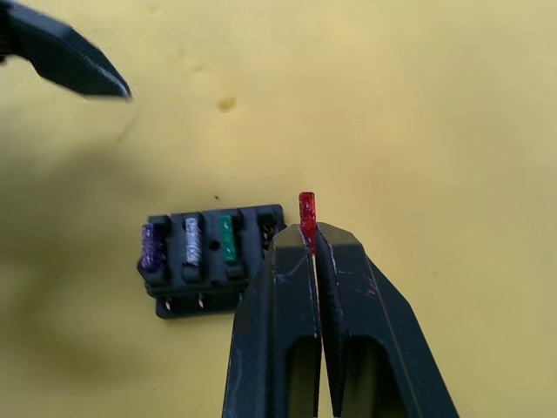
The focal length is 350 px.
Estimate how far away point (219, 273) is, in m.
0.15
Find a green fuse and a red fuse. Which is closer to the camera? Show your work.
Green fuse: pixel (227, 231), depth ≈ 14.9 cm
Red fuse: pixel (308, 221), depth ≈ 9.4 cm
Comparison: 9.4 < 14.9
Closer: red fuse
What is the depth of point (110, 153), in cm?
19.9
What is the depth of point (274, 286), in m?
0.07
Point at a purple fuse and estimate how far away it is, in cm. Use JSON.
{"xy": [151, 247], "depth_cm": 14.4}
